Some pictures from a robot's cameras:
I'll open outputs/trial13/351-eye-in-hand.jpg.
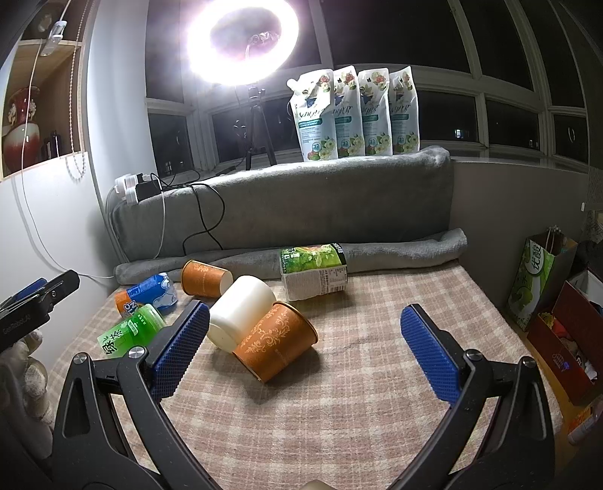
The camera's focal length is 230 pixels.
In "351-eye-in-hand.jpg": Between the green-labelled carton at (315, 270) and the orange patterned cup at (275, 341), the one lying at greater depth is the green-labelled carton.
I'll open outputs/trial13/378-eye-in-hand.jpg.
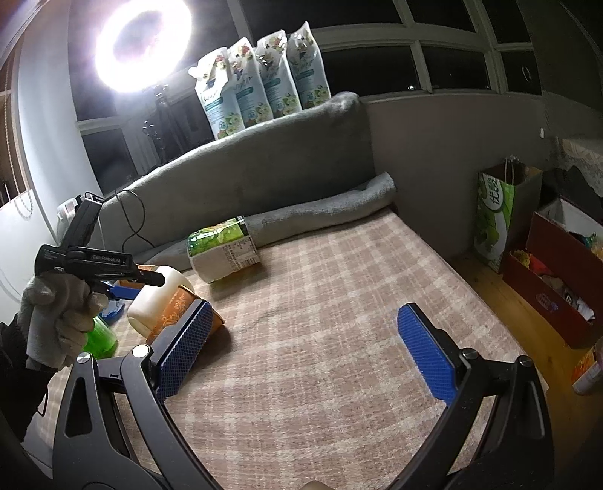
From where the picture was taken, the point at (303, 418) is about 6 inches away.
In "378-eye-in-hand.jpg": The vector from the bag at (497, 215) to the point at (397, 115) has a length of 13 inches.
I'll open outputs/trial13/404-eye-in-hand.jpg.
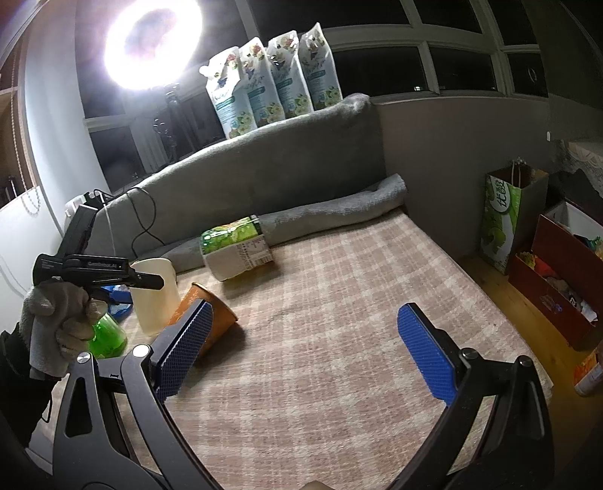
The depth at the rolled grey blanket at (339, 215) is 15 inches.
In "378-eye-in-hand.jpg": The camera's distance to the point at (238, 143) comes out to 14 inches.
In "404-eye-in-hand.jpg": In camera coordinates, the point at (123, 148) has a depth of 33 inches.
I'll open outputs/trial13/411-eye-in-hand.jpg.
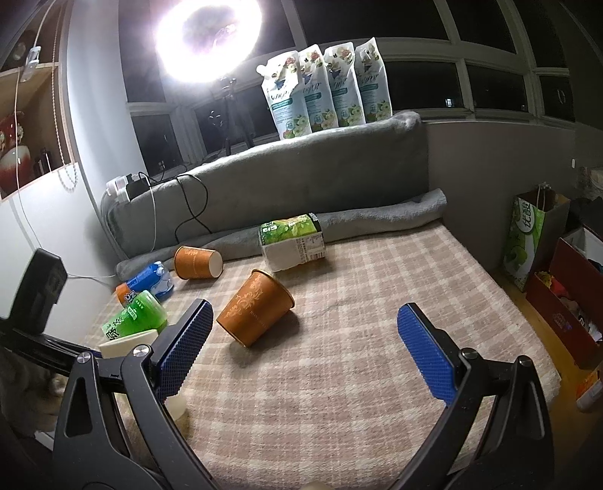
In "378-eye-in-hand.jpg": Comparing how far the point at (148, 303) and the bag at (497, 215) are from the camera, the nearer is the point at (148, 303).
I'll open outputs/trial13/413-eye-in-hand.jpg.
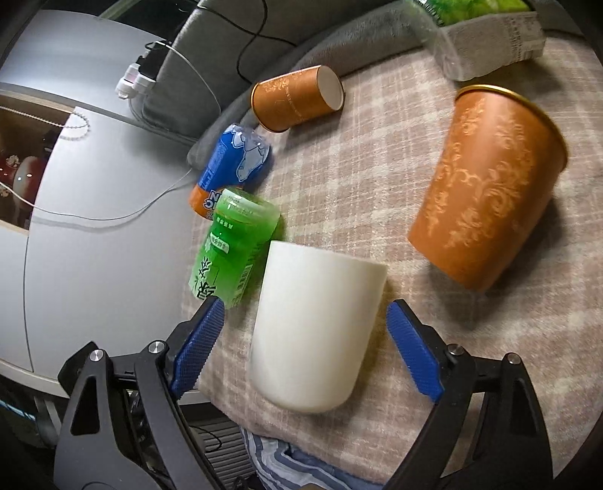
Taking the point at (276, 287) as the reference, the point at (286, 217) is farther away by 5 inches.
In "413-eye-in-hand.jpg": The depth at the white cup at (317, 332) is 4 inches.
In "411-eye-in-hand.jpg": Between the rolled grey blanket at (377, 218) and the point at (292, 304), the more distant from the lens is the rolled grey blanket at (377, 218).
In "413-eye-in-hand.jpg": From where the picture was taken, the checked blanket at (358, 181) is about 7 inches away.
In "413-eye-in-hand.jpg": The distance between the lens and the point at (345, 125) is 8 inches.
